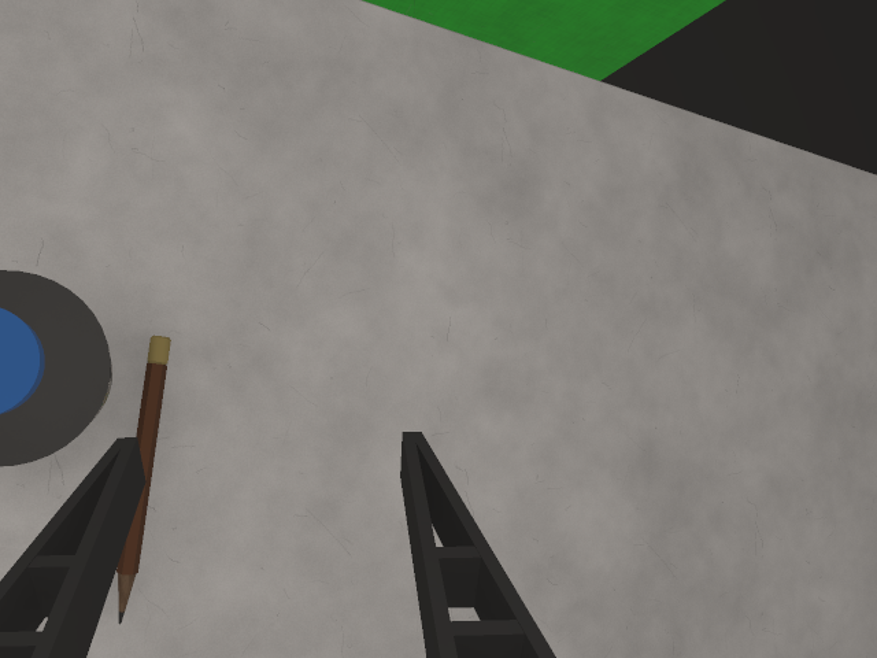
* **horizontal and vertical end effector correction for the spot at (87,96):** 11.4 cm left and 1.1 cm up
* **the bottle L/R of the gripper:** Left
* **fingertips to the pencil:** 23.9 cm
* **the spot at (499,144) left or right of hand:** Right
* **distance from camera to the bottle:** 17.6 cm
